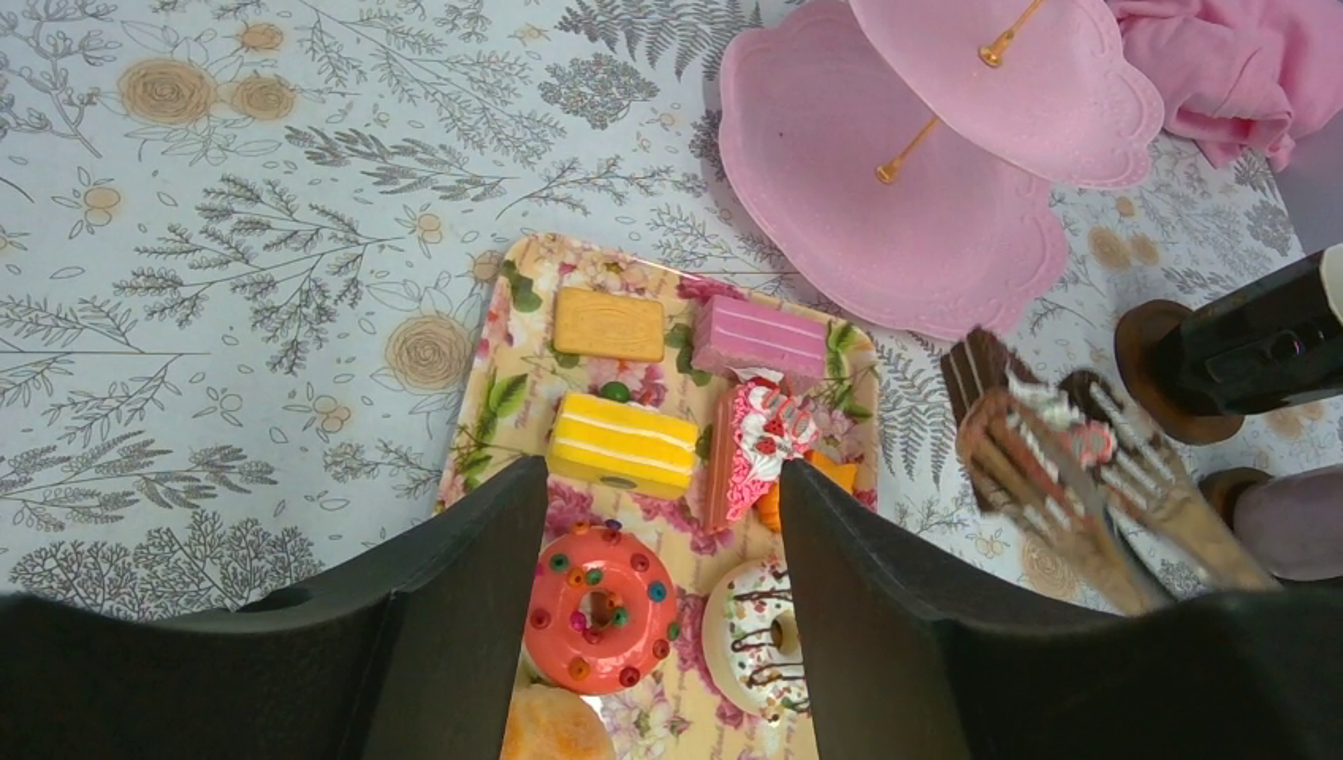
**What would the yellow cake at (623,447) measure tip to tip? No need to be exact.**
about 7 centimetres

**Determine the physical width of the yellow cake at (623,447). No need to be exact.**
about 4 centimetres

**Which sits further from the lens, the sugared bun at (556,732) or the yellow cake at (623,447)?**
the yellow cake

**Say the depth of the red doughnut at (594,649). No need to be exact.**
about 27 centimetres

